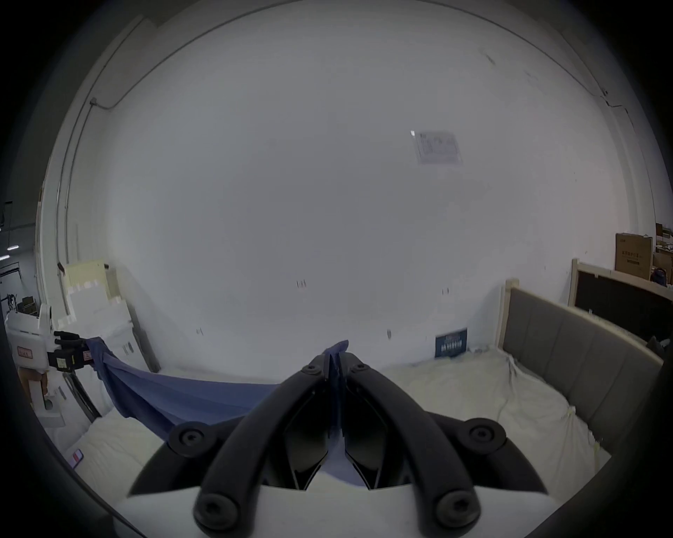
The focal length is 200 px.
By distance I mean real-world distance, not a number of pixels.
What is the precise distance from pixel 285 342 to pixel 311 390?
33.85 inches

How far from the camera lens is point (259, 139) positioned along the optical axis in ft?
2.371

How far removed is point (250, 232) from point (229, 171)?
0.312 m

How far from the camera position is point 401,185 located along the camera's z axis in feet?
2.394

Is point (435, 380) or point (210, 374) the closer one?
point (435, 380)

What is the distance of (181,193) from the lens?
30.55 inches

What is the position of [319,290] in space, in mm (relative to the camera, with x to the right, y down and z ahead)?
(-73, 84, 810)

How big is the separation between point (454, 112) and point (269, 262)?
1125 mm

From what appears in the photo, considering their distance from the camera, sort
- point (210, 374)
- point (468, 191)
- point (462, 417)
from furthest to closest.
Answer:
point (210, 374) > point (468, 191) > point (462, 417)

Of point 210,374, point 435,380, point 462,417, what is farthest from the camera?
point 210,374

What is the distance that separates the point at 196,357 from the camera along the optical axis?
91.6 cm

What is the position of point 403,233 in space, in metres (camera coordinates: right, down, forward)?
(0.266, -0.143, 0.759)

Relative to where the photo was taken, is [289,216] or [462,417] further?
[289,216]

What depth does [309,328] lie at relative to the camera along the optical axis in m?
0.838

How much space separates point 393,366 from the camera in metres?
0.841

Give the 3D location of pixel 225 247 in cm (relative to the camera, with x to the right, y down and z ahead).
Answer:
(-49.9, -10.1, 80.5)

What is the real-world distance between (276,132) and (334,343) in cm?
96.9

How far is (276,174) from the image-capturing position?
29.39 inches

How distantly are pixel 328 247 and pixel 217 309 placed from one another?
0.628 meters

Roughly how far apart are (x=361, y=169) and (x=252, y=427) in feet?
2.711

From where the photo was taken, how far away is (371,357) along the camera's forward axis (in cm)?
84.6

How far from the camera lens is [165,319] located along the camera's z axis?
2.946 ft

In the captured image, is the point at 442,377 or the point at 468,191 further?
the point at 468,191
